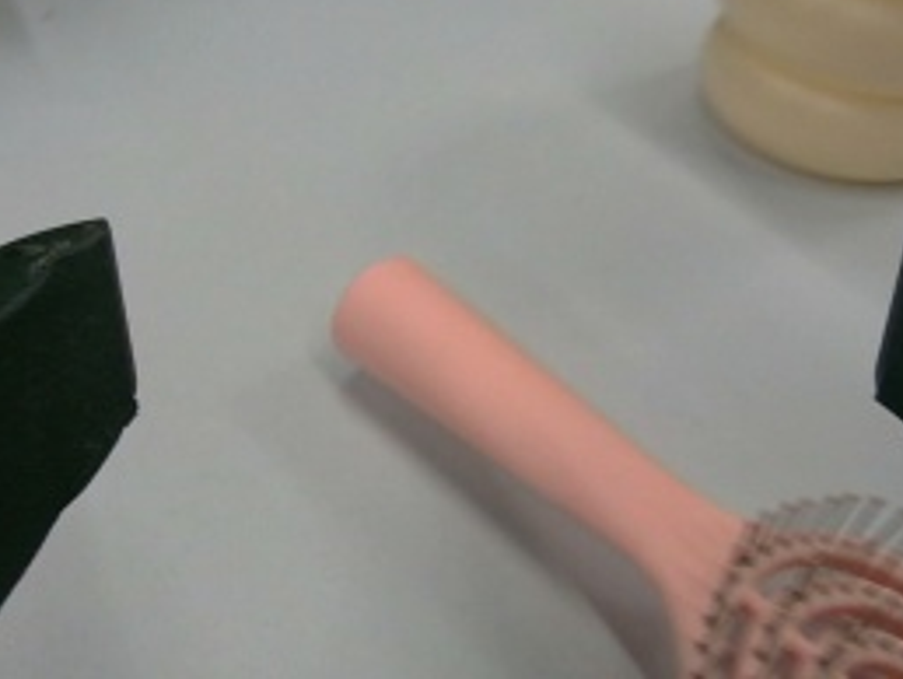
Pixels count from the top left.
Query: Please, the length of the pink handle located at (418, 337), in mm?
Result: I'd say 102 mm.
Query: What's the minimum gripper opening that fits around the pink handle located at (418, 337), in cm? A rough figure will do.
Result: Looks like 2 cm.
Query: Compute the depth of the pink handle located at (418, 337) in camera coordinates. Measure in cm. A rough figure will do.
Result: Maybe 18 cm.
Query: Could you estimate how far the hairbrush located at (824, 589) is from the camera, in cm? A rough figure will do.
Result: It's roughly 14 cm from the lens.
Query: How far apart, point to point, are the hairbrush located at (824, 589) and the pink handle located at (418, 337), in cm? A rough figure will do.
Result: Looks like 10 cm.
